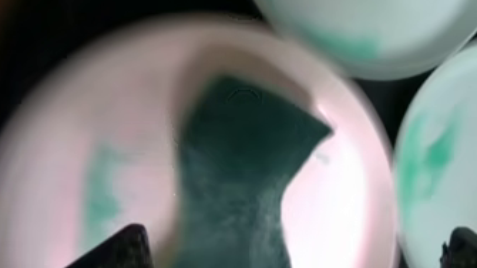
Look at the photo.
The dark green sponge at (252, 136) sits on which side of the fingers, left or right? left
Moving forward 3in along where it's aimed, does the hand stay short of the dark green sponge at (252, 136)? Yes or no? yes
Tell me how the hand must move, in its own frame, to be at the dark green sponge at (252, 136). left by 0.8in, then down by 1.5in, then forward by 4.1in
